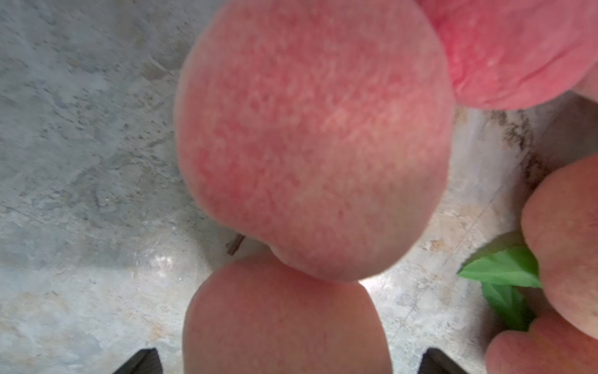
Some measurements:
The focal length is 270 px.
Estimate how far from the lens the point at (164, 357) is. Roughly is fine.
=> Around 138 mm.
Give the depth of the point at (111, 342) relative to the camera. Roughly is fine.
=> Around 131 mm.
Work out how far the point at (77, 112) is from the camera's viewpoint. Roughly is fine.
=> Around 105 mm.
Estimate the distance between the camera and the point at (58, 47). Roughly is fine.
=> Around 100 mm.
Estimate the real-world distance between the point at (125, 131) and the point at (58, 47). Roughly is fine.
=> Around 34 mm.
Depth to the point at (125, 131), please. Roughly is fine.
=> Around 110 mm.
